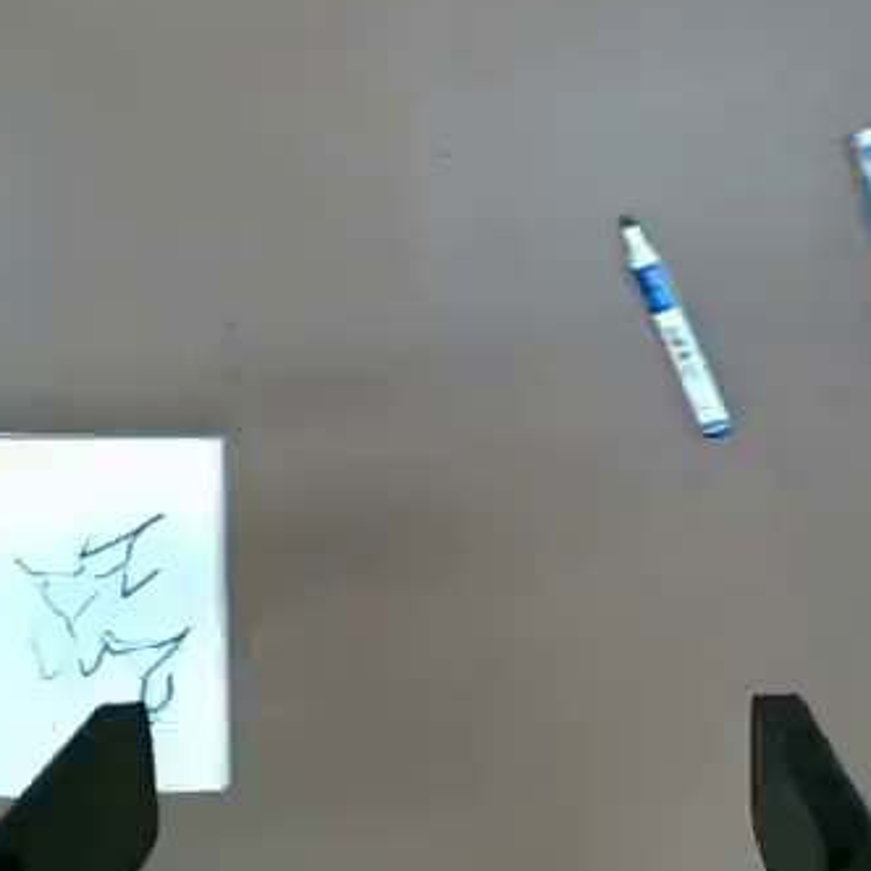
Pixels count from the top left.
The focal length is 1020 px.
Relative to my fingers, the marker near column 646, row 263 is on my right.
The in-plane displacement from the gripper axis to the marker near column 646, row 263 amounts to 0.080 m right and 0.053 m up.
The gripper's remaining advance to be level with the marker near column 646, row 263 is 0.427 m.
